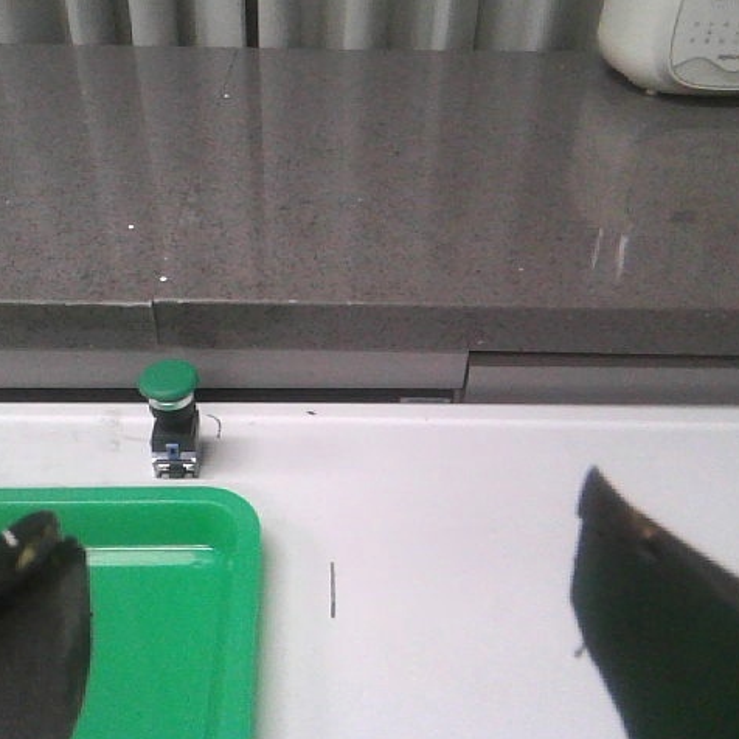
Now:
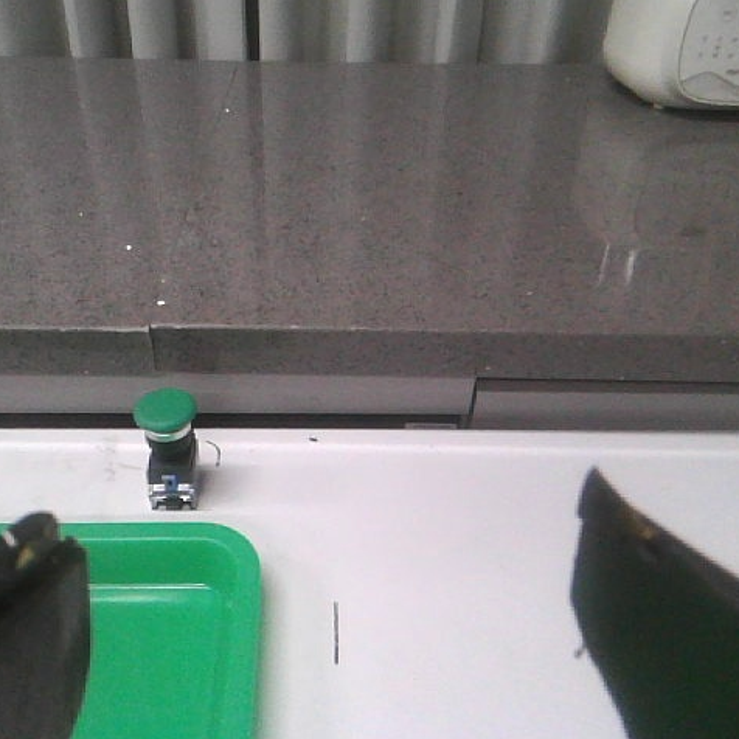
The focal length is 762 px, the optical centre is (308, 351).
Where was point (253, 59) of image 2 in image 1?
[252, 46]
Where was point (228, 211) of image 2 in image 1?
[228, 192]
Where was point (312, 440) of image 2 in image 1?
[310, 413]
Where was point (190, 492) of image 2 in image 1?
[192, 461]
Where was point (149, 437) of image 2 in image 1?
[153, 406]
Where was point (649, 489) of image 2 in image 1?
[636, 459]
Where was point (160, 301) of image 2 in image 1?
[163, 278]
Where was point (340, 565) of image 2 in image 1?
[337, 530]
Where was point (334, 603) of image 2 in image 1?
[331, 563]
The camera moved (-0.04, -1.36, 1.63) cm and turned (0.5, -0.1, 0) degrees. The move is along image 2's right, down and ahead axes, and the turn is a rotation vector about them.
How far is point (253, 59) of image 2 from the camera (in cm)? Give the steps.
In image 1: (252, 46)
Lens distortion: small
Corrected for the turn = (252, 46) rotated by (-0.5, 0.1, 0) degrees = (254, 54)
Shift in y = 54 - 59 = -5 px, too small to triangulate
Estimated depth ~ 105.4 cm
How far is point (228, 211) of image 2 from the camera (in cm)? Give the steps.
In image 1: (228, 192)
Lens distortion: small
Corrected for the turn = (228, 192) rotated by (-0.5, 0.1, 0) degrees = (229, 199)
Shift in y = 199 - 211 = -12 px
Pixels from centre = 199 - 351 = -152 px
Depth = (focal length * move down - pixels from centre * move ahead) / shift = (762 * (-1.36) - (-152) * 1.63) / (-12) = (-1036.32 - (-247.76)) / (-12) = -788.56 / (-12) = 65.7 cm
